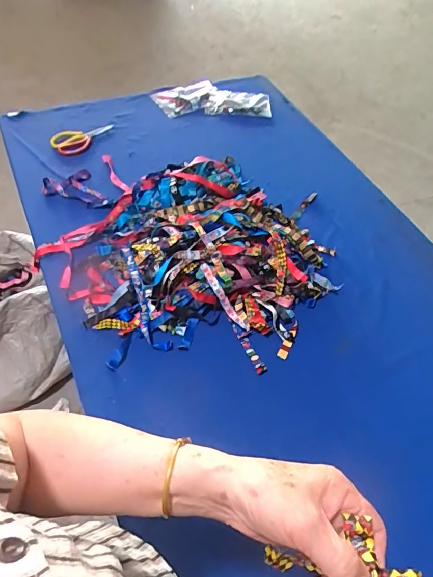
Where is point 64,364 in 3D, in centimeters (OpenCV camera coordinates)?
(-58.3, 29.3, 153.2)

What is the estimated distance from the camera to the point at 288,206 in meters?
1.193

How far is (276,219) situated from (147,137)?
22.99 inches

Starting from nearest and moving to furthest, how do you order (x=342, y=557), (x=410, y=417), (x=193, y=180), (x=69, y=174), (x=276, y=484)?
(x=342, y=557) < (x=276, y=484) < (x=410, y=417) < (x=193, y=180) < (x=69, y=174)

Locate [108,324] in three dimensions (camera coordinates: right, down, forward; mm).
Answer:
(-240, 80, 889)

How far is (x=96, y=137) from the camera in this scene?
1.313 m

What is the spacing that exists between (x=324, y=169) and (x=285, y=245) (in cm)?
47.4

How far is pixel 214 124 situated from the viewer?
1.451 meters

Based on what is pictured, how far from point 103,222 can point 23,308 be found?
1.920 ft

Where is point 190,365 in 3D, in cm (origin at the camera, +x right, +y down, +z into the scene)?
(-5.7, 16.9, 86.6)

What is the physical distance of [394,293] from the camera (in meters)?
1.022

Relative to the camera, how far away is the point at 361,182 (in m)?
1.287

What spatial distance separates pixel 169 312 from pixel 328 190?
2.255ft

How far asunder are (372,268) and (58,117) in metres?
1.116

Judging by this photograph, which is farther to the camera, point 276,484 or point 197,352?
point 197,352

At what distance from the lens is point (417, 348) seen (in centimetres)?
91.5

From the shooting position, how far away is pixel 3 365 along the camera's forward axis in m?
1.487

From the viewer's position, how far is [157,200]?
3.235 feet

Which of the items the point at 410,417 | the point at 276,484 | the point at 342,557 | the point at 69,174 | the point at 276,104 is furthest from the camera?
the point at 276,104

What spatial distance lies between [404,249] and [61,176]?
1.010m

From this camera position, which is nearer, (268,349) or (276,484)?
(276,484)

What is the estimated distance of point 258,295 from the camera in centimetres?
94.7

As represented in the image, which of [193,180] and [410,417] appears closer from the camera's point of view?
[410,417]
